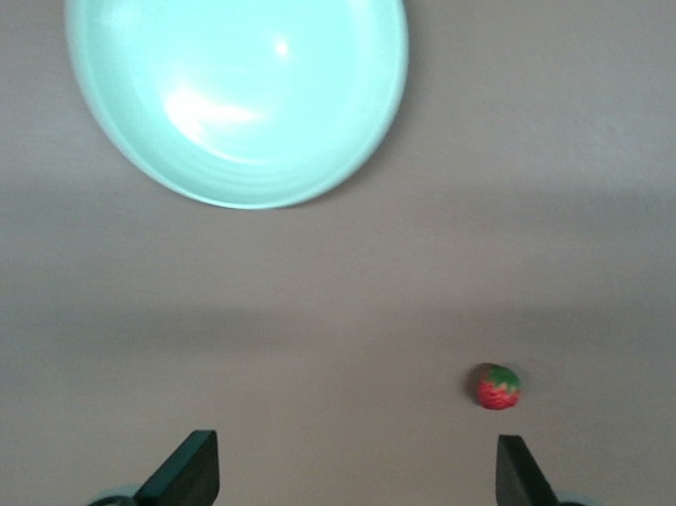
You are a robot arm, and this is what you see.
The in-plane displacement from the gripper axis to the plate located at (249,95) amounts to 3 inches left and 7 inches up.
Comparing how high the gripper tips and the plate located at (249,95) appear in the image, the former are lower.
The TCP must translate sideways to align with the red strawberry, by 4 inches right.
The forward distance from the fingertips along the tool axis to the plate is 6 inches.
